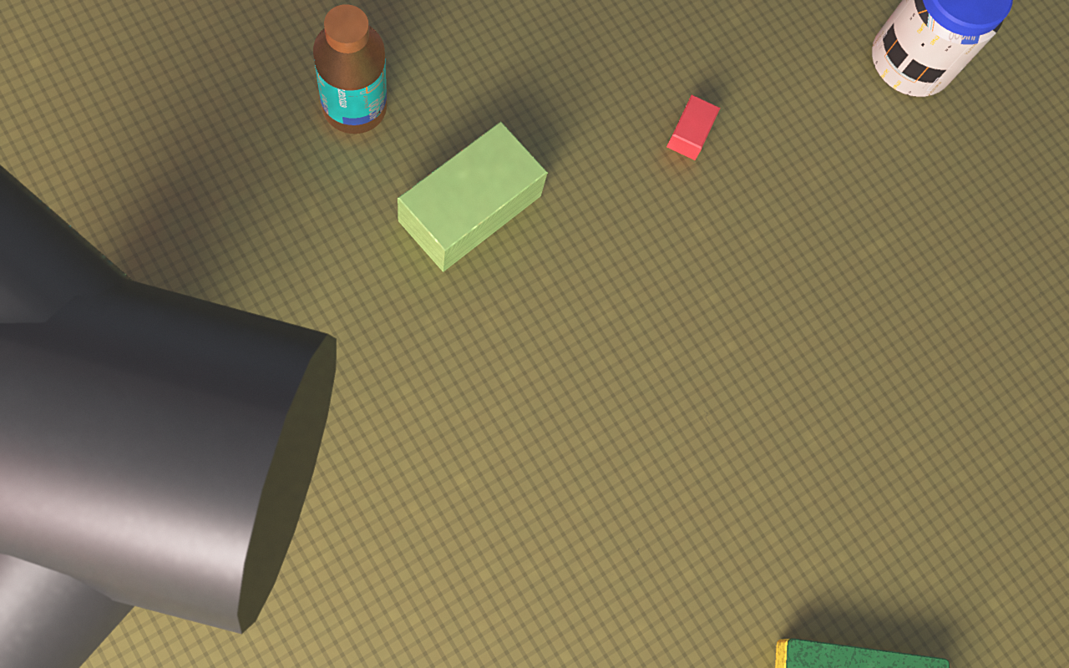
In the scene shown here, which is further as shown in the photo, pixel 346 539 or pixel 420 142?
pixel 420 142

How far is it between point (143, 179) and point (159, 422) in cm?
57.7

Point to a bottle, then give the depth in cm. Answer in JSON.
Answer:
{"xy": [351, 71], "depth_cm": 78.3}

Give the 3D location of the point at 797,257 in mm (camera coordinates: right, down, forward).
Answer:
(206, -60, 877)

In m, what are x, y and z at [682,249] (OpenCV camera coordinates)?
(0.115, -0.066, 0.868)

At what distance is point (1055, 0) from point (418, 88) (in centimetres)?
55.9

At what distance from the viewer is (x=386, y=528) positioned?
78.5 cm

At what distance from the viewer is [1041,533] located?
2.738ft

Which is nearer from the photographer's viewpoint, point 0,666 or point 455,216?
point 0,666

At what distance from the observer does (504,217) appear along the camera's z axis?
0.840 m

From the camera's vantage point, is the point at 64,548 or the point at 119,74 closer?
the point at 64,548

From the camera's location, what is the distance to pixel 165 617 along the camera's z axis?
0.753 meters

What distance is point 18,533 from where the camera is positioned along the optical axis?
1.036ft

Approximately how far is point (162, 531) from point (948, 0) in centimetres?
72.9

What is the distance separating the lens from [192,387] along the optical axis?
12.38 inches

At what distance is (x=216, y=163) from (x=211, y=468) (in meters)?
0.584

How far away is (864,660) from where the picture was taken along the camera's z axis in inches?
30.10

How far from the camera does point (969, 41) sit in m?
0.844
